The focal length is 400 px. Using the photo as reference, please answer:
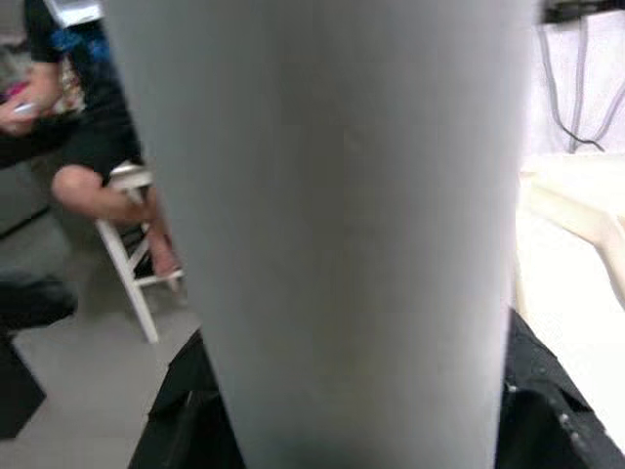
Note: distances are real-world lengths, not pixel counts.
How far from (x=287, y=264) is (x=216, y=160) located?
0.054 ft

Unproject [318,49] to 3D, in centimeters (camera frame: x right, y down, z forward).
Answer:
(0.1, -2.0, 4.4)

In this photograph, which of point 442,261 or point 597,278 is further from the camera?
point 597,278

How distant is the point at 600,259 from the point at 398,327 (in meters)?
0.32

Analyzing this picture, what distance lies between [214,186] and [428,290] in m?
0.03

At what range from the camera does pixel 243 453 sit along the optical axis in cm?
6.7

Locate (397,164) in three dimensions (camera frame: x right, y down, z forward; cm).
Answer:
(1.1, -0.8, 4.9)

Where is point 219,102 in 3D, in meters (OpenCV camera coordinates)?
(-0.011, -0.016, 0.048)

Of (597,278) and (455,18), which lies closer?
(455,18)

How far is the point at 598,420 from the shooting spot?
0.200ft

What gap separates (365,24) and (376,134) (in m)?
0.01

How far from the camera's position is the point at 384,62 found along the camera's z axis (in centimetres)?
4.4

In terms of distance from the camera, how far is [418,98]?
0.05 meters

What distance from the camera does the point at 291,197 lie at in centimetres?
5.0

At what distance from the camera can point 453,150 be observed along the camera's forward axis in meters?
0.05

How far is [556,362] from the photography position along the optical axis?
69 mm

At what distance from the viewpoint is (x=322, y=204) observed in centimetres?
5.0

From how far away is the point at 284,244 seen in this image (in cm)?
5.2

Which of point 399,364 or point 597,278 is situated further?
point 597,278

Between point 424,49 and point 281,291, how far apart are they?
3.5cm
